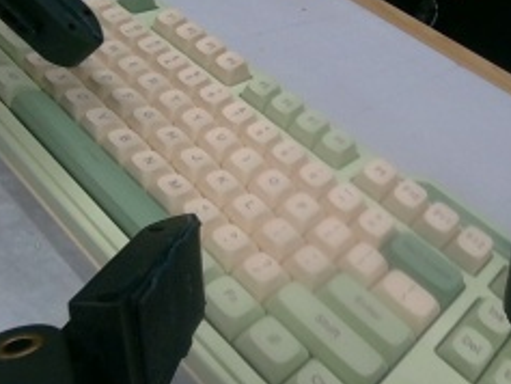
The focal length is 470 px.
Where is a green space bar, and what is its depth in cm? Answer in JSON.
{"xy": [115, 190], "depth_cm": 19.7}
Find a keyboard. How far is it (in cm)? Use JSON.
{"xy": [361, 361], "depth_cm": 16.8}
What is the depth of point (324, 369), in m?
0.163
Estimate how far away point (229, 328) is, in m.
0.170
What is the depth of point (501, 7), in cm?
161.7
